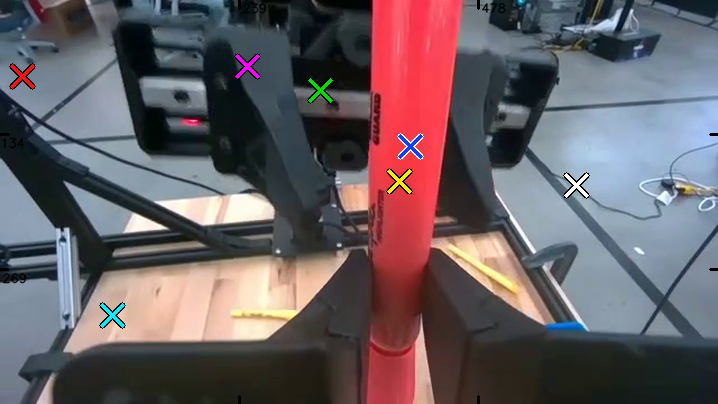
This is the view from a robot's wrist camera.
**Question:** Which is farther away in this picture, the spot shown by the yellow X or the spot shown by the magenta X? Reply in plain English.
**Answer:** Farther: the spot shown by the magenta X

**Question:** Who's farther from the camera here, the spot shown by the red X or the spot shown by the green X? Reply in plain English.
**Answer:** My answer is the spot shown by the red X.

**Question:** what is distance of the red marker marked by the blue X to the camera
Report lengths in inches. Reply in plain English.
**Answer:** The red marker marked by the blue X sits about 3.1 in away.

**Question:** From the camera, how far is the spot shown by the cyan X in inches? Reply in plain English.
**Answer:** Its depth is about 22.1 in.

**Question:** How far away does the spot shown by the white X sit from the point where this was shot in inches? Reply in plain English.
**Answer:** About 85.9 in.

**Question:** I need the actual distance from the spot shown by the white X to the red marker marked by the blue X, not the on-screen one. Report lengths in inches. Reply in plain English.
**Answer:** The distance is about 97.9 in.

